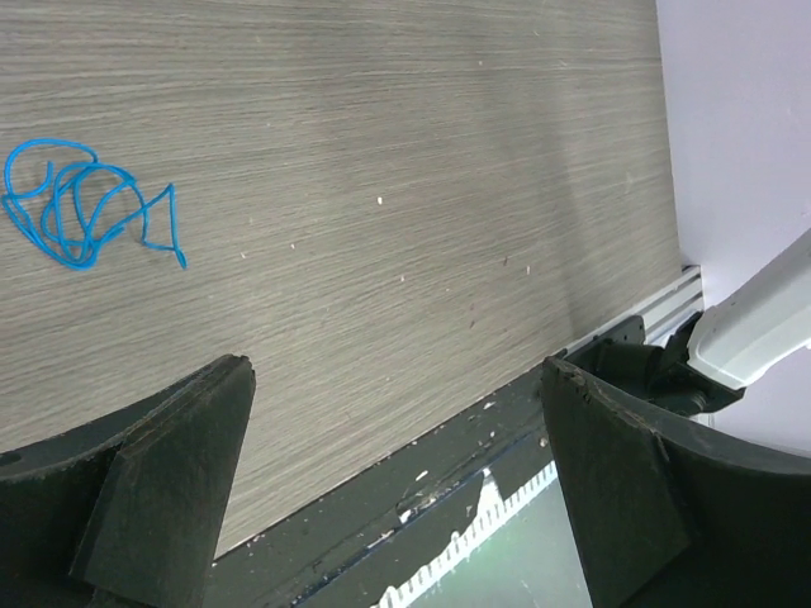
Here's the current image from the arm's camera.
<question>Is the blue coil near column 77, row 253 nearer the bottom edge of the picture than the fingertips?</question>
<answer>no</answer>
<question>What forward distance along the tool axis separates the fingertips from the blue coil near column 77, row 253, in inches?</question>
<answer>4.0</answer>
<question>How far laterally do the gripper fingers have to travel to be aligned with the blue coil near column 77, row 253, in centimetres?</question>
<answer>16.3 to the left</answer>
